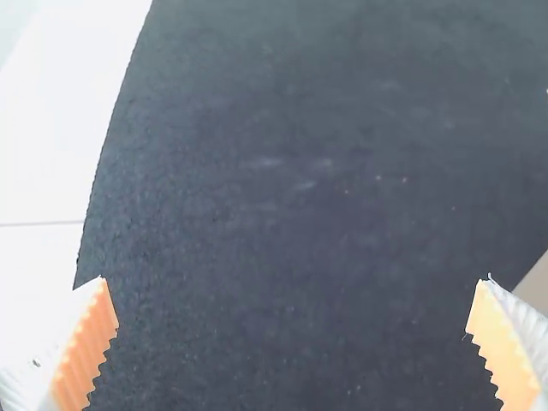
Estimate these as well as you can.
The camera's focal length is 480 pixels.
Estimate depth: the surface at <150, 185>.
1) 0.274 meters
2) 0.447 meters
2
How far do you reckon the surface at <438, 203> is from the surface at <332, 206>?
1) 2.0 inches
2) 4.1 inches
2
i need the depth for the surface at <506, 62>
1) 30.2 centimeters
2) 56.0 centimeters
2
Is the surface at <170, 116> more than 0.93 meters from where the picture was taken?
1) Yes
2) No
2
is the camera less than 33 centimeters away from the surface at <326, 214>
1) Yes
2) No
2
